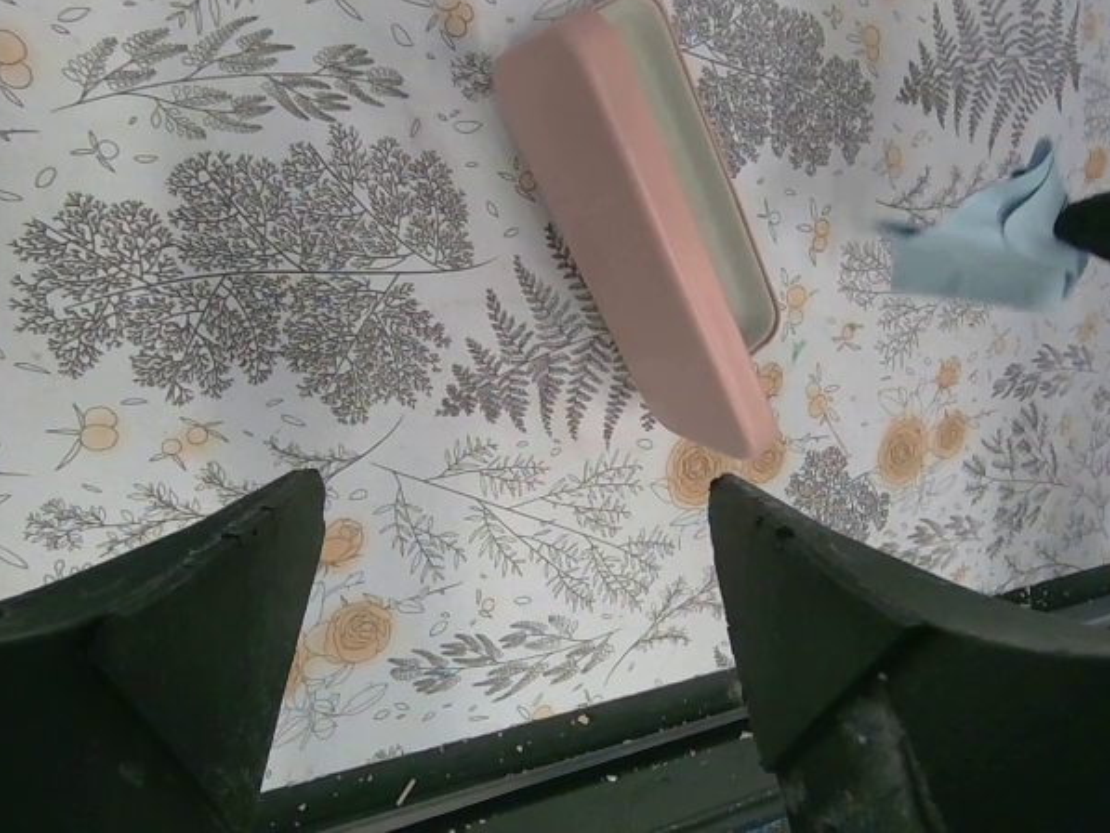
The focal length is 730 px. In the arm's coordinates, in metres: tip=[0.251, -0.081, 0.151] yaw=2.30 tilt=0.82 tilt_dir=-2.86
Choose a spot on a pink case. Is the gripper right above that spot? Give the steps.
Pink case: pixel (579, 116)
Going straight down, the gripper lands at: (357, 394)
Error right in the image: about 0.052 m
Error up in the image: about 0.093 m
Image right, in the arm's axes = (cos(yaw), sin(yaw)) = (cos(2.30), sin(2.30)) = (-0.666, 0.746)
Image up, in the arm's axes = (-sin(yaw), cos(yaw)) = (-0.746, -0.666)
Move = error right * image right + error up * image up = 0.052 * (-0.666, 0.746) + 0.093 * (-0.746, -0.666) = (-0.104, -0.023) m
New position = tip + move = (0.251, -0.081) + (-0.104, -0.023) = (0.147, -0.104) m
Distance to move = sqrt((-0.104)^2 + (-0.023)^2) = 0.107 m
Lined up (within 0.02 m)? 0.107 >= 0.02, so no
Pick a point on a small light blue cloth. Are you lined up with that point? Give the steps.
Small light blue cloth: pixel (991, 251)
Going straight down, the gripper lands at: (357, 394)
Error right in the image: about 0.230 m
Error up in the image: about 0.058 m
Image right, in the arm's axes = (cos(yaw), sin(yaw)) = (cos(2.30), sin(2.30)) = (-0.666, 0.746)
Image up, in the arm's axes = (-sin(yaw), cos(yaw)) = (-0.746, -0.666)
Move = error right * image right + error up * image up = 0.230 * (-0.666, 0.746) + 0.058 * (-0.746, -0.666) = (-0.196, 0.133) m
New position = tip + move = (0.251, -0.081) + (-0.196, 0.133) = (0.055, 0.052) m
Distance to move = sqrt((-0.196)^2 + 0.133^2) = 0.237 m
Lined up (within 0.02 m)? 0.237 >= 0.02, so no
